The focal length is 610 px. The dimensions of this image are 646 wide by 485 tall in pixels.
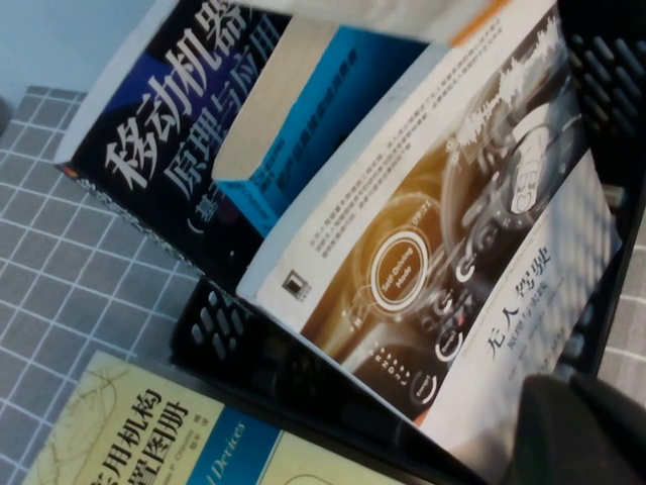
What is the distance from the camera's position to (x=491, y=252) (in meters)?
0.301

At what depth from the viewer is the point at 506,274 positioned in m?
0.316

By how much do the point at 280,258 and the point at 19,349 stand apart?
1.414 feet

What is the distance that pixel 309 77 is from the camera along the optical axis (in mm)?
269

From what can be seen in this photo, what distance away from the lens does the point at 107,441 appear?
0.402m

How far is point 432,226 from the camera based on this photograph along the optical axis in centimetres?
26.3

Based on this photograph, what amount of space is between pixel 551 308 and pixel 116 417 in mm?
284

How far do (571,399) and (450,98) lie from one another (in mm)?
172

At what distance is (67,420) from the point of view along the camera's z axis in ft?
1.371

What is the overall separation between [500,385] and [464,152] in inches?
5.37

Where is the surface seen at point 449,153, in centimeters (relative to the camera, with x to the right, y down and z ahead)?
(5.4, -4.3, 25.8)

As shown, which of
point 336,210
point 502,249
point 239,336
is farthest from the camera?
point 239,336

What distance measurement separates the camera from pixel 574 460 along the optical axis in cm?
8.5

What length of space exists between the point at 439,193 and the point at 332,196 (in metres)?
0.064

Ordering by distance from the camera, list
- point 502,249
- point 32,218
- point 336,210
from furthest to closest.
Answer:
point 32,218 → point 502,249 → point 336,210

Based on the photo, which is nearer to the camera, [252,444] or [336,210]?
[336,210]

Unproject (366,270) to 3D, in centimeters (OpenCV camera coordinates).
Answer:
(1.8, 0.6, 24.0)

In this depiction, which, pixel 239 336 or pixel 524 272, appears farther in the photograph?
pixel 239 336

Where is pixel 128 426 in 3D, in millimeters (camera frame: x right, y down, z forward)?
(-125, 111, 402)

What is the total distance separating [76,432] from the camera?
0.412 m

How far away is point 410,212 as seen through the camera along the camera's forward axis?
0.250 metres

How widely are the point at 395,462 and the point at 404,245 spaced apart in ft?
0.468

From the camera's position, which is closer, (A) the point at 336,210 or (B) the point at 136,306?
(A) the point at 336,210
